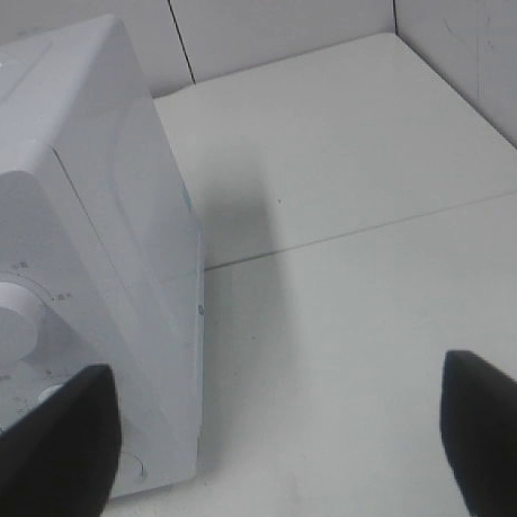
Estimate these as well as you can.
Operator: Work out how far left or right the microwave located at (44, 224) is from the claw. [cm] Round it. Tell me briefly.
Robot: Should be 9cm to the left.
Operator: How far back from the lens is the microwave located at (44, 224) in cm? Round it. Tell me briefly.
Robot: Approximately 24cm.
